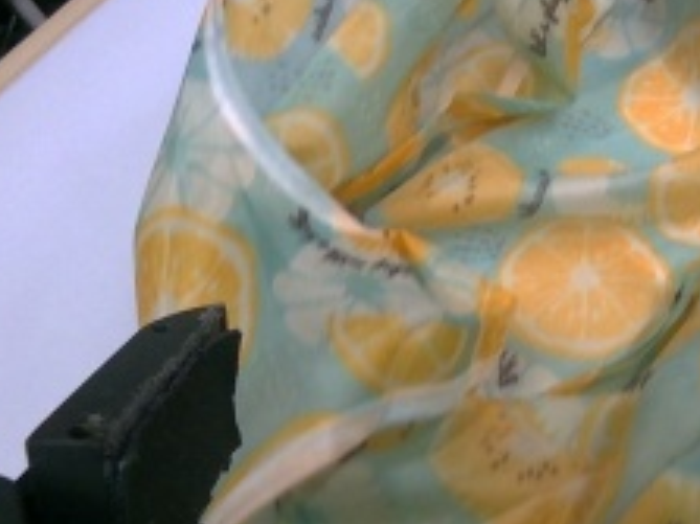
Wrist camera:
- Could you estimate how far the fabric located at <538, 337> is from the camera?
- 7.8 in from the camera.
- Could you estimate how far the surface at <503, 422> is from the camera?
- 6.1 in from the camera.
- Could you estimate how far the surface at <412, 221> is from the camera?
- 8.7 in from the camera.
